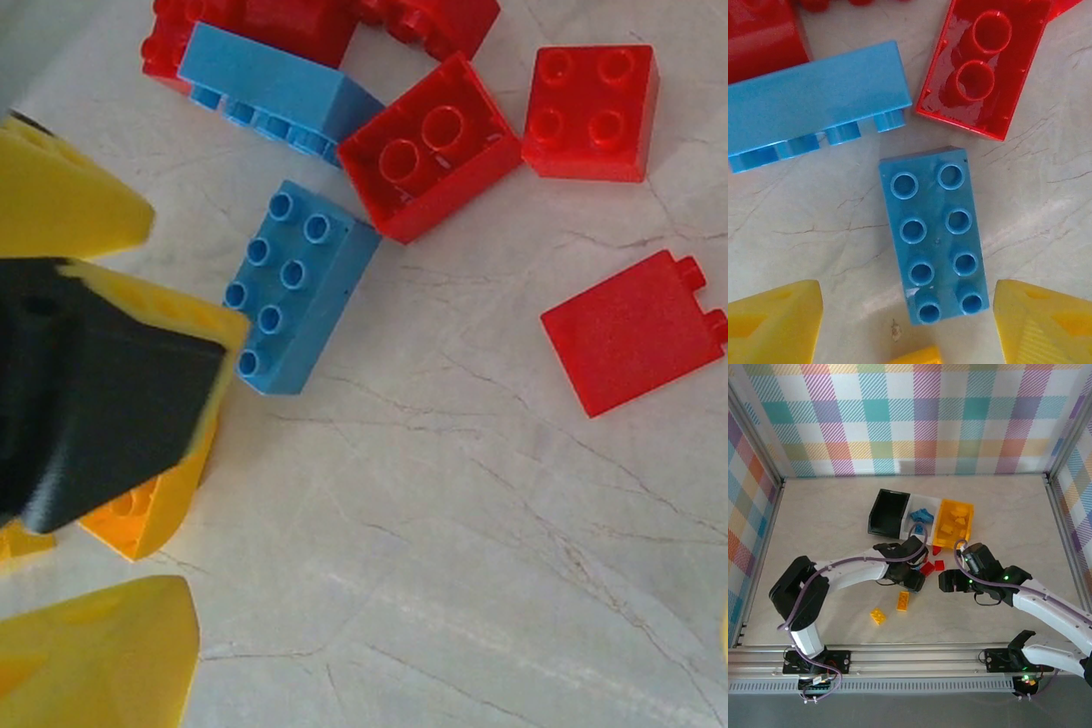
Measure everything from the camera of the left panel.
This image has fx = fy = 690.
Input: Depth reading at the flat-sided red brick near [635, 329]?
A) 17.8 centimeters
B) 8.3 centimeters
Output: A
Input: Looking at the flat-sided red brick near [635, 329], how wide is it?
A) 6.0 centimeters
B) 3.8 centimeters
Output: B
